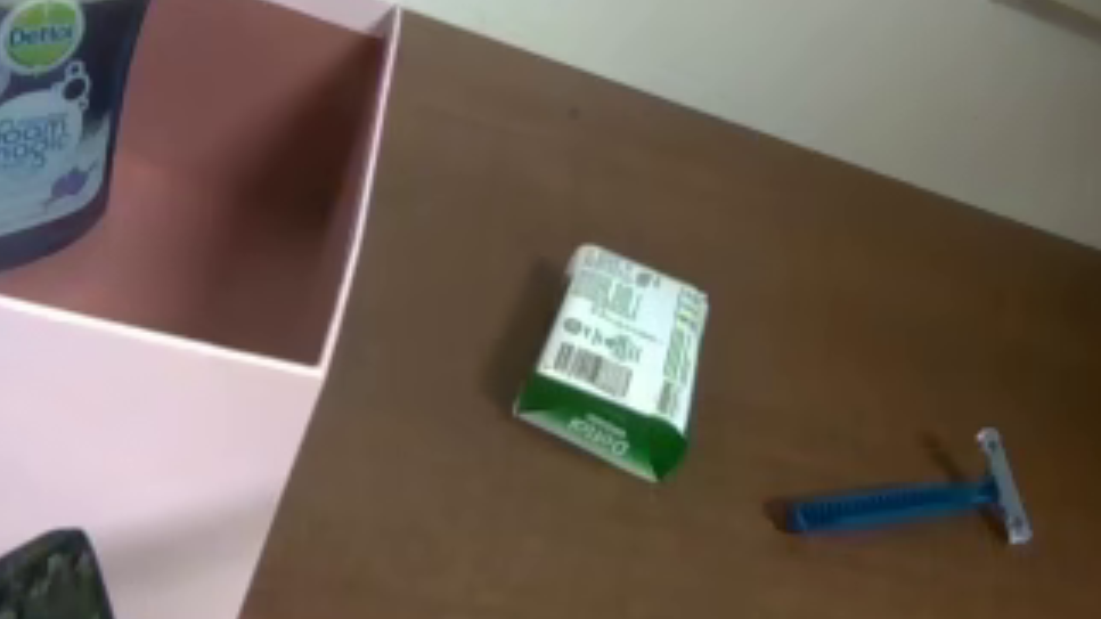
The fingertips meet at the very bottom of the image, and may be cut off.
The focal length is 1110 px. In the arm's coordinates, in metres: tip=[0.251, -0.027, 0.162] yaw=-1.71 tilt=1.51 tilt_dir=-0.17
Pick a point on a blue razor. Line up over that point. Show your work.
Blue razor: pixel (890, 507)
Where the gripper would land: below the image
Offset right in the image: about 0.168 m
Offset up in the image: about 0.233 m
Image right, in the arm's axes = (cos(yaw), sin(yaw)) = (cos(-1.71), sin(-1.71)) = (-0.139, -0.990)
Image up, in the arm's axes = (-sin(yaw), cos(yaw)) = (0.990, -0.139)
Move = offset right * image right + offset up * image up = 0.168 * (-0.139, -0.990) + 0.233 * (0.990, -0.139) = (0.207, -0.199) m
Target = tip + move = (0.251, -0.027) + (0.207, -0.199) = (0.458, -0.226) m
Length of the move = sqrt(0.207^2 + (-0.199)^2) = 0.287 m
Lined up already (within 0.02 m)? 0.287 >= 0.02, so no
